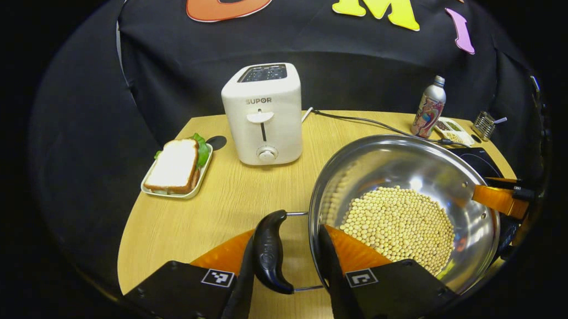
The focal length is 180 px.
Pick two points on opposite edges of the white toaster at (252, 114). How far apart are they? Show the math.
Real span ≈ 10.7 cm
Opposite edges: (226, 117), (301, 111)
Span in pixels = sqrt((301 - 226)^2 + (117 - 111)^2) = 75 px
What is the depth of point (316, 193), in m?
0.146
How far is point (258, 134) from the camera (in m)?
0.250
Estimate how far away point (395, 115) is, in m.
0.461
